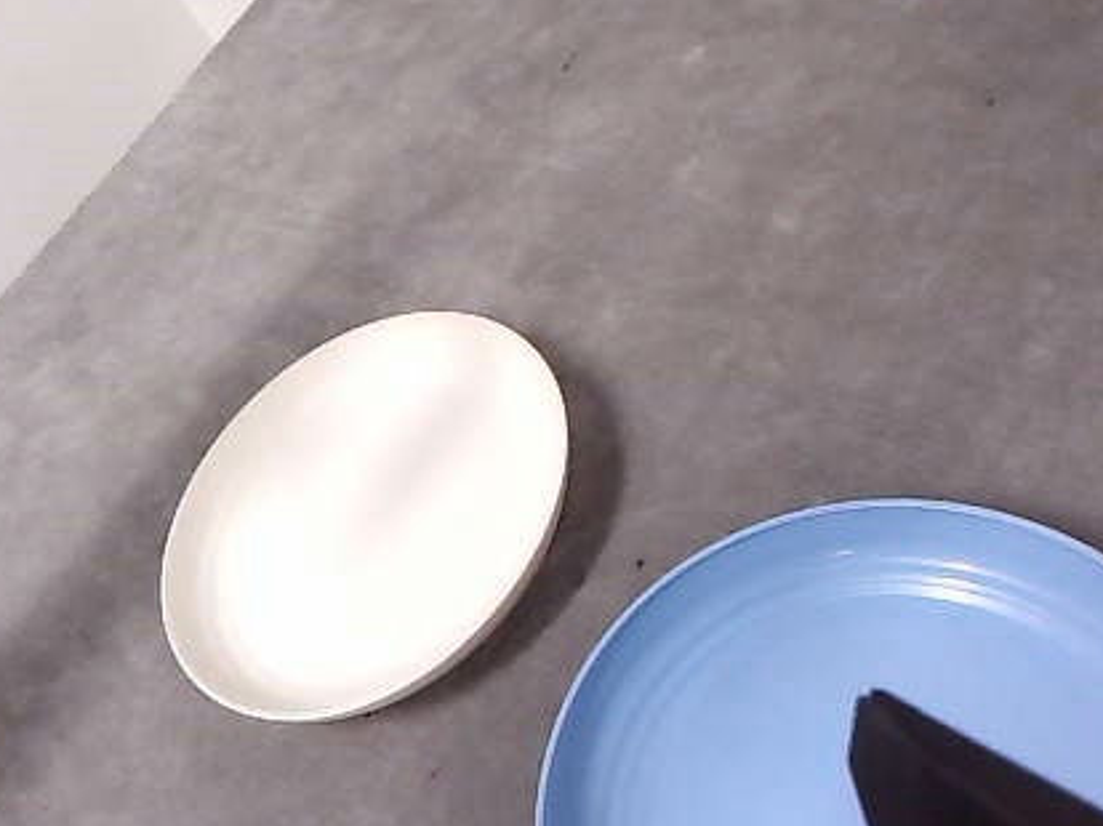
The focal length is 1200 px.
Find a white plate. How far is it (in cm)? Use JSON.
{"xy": [366, 510], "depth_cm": 53.1}
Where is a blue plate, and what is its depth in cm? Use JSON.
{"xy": [749, 768], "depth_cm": 37.4}
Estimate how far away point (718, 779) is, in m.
0.38
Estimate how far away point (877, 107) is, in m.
0.52
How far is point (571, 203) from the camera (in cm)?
58.5
